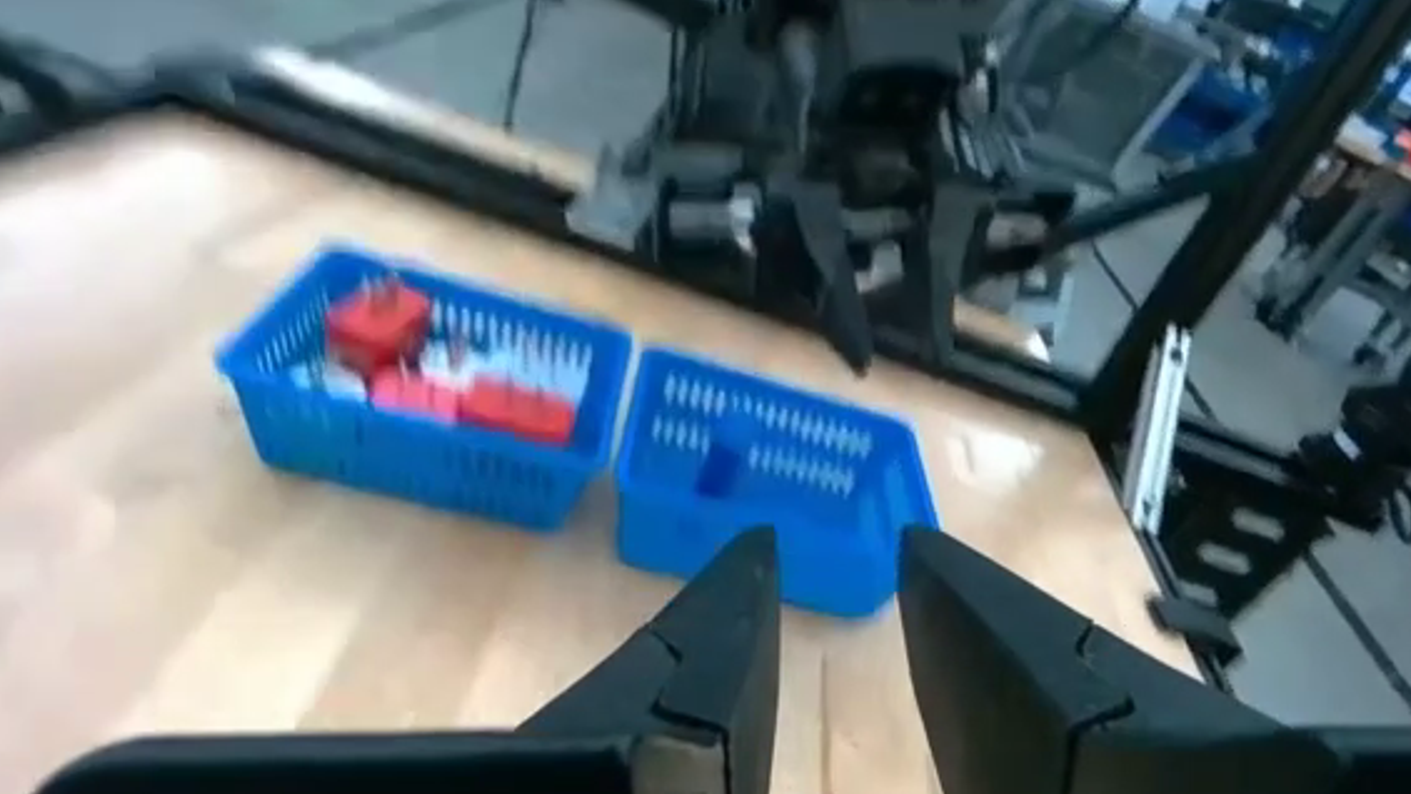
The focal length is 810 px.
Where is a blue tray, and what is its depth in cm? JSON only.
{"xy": [463, 468], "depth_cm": 33.5}
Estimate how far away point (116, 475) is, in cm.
31.2
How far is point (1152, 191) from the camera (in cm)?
55.3
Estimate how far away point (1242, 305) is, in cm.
411.5
